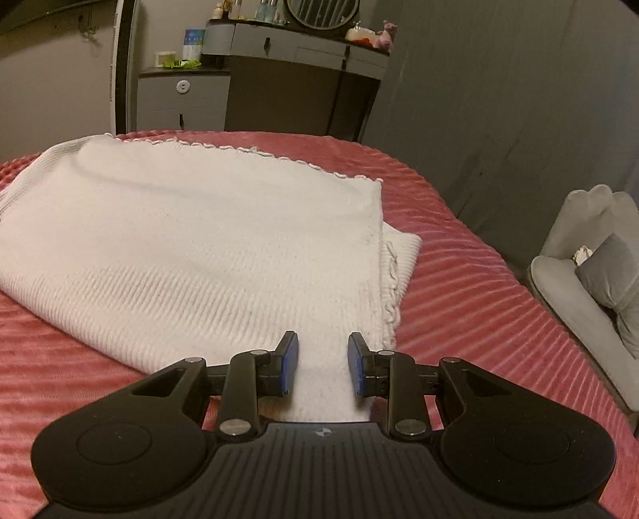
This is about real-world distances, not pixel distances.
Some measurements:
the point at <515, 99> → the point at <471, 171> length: 0.333 m
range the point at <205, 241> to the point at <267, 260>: 0.048 m
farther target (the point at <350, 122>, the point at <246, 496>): The point at <350, 122>
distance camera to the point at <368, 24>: 1.293 m
